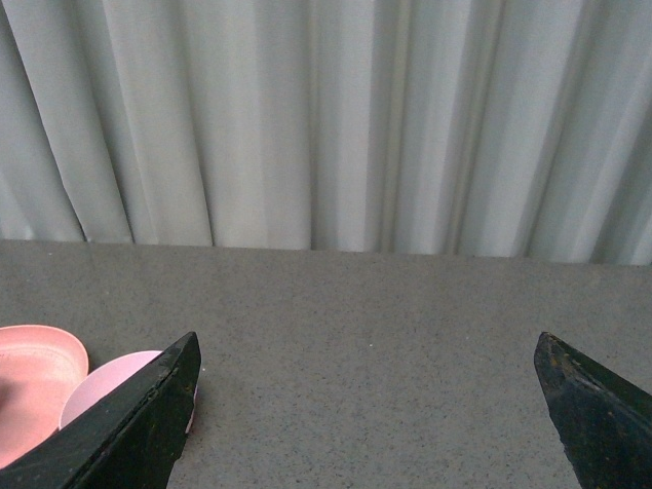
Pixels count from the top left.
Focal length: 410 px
Operator: What is the depth value of the spot at <139, 149>? Give it in centimeters. No need to be exact.
Robot: approximately 61 centimeters
Operator: I'm trying to figure out how much farther back the spot at <334, 401> is than the spot at <568, 418>. Any idea? Give it in centimeters. No need to be exact.
Robot: approximately 35 centimeters
Operator: Compute the depth of the spot at <35, 409> in camera coordinates. Give it in centimeters. No need to be exact.
Robot: approximately 43 centimeters
